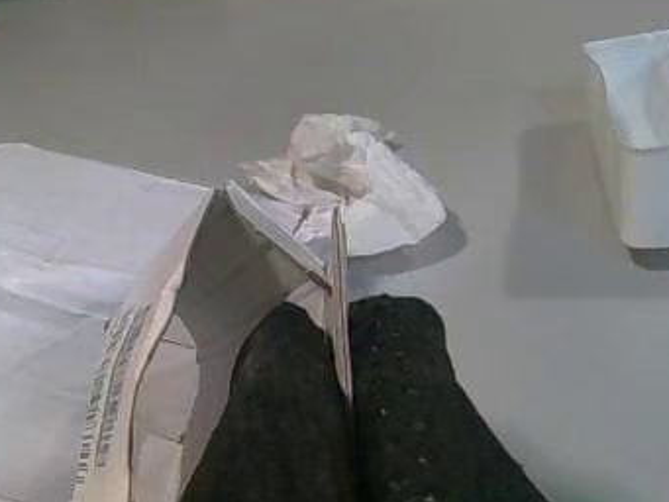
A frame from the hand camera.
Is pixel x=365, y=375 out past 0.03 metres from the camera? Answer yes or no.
yes
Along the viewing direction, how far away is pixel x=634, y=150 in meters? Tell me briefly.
About 0.212 metres.
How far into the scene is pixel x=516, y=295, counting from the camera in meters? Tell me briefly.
Close to 0.230 metres.
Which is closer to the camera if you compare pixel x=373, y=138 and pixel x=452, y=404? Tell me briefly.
Pixel x=452, y=404.
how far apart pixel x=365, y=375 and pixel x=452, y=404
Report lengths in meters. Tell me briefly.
Close to 0.010 metres.
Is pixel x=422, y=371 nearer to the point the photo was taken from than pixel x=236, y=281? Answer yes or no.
yes
